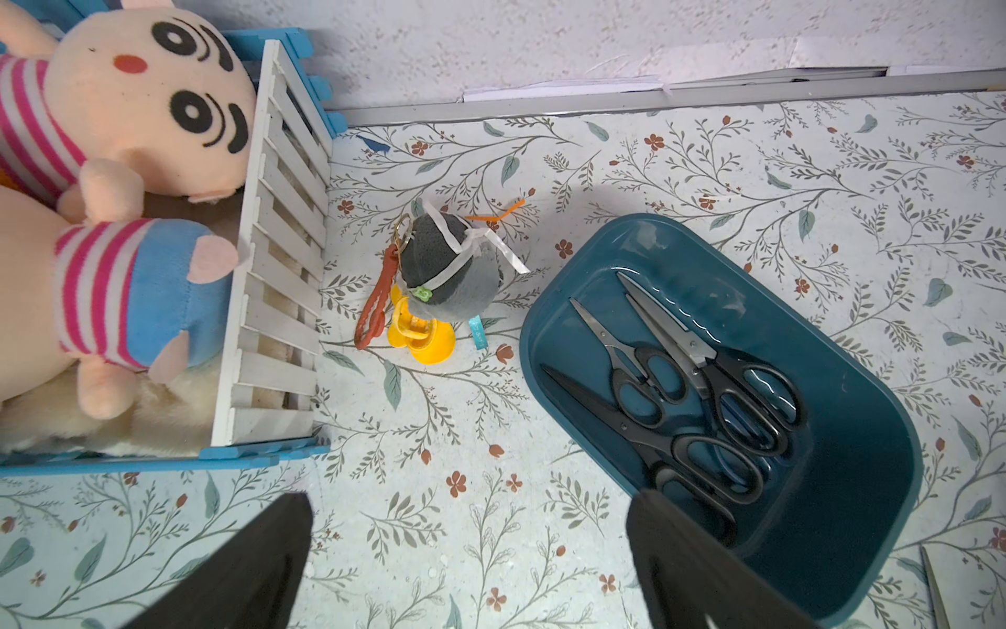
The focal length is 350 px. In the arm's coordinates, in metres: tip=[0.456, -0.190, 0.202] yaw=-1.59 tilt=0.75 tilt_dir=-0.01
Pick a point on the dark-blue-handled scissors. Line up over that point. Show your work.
Dark-blue-handled scissors: at (647, 385)
Spot straight below the gripper: (482, 452)
Error right in the image ≈ 0.133 m
Error up in the image ≈ 0.048 m
Image right, in the arm's axes = (cos(yaw), sin(yaw)) = (cos(-1.59), sin(-1.59)) = (-0.019, -1.000)
Image up, in the arm's axes = (-sin(yaw), cos(yaw)) = (1.000, -0.019)
Move = error right * image right + error up * image up = 0.133 * (-0.019, -1.000) + 0.048 * (1.000, -0.019) = (0.045, -0.134) m
New position = tip + move = (0.456, -0.190) + (0.045, -0.134) = (0.501, -0.324) m
Distance to move = sqrt(0.045^2 + (-0.134)^2) = 0.141 m
Lined up before moving (within 0.02 m)? 0.141 >= 0.02, so no
